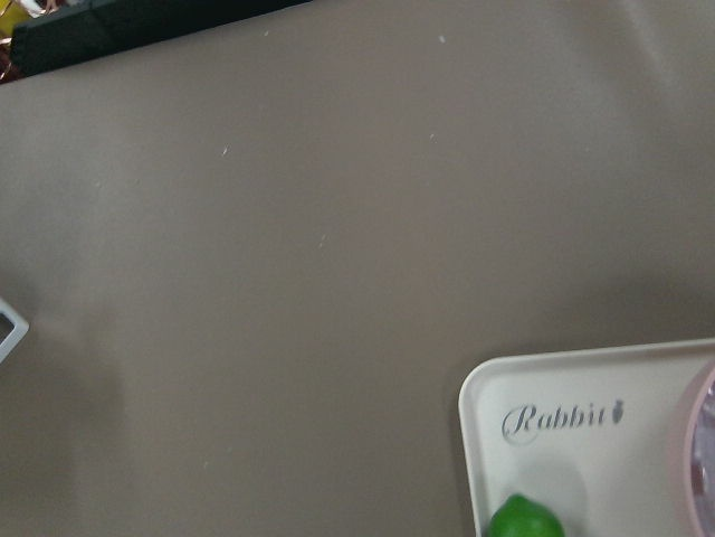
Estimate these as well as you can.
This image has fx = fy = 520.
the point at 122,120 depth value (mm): 477
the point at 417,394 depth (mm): 390
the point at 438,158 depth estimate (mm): 432
